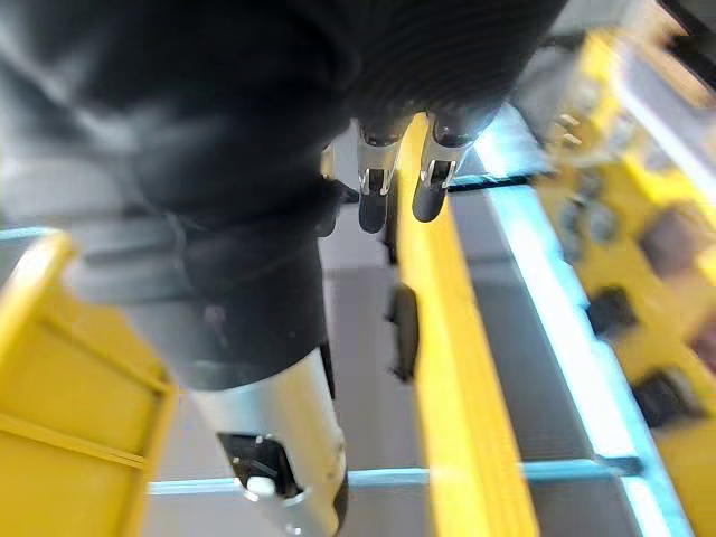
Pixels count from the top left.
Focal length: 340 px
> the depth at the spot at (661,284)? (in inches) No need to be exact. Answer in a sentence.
The picture puts the spot at (661,284) at a depth of 25 inches.
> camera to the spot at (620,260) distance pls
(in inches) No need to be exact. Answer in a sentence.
In camera coordinates, the spot at (620,260) has a depth of 29 inches.
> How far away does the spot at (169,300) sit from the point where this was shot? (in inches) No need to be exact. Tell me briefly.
The depth of the spot at (169,300) is 3 inches.
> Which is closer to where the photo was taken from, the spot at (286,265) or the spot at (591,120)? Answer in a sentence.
Comparing how far the spot at (286,265) and the spot at (591,120) are from the camera, the nearer is the spot at (286,265).
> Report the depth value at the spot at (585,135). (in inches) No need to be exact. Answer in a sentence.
The spot at (585,135) appears at a camera distance of 33 inches.
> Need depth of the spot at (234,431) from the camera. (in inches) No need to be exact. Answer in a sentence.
Along the camera's viewing axis, the spot at (234,431) is 4 inches out.
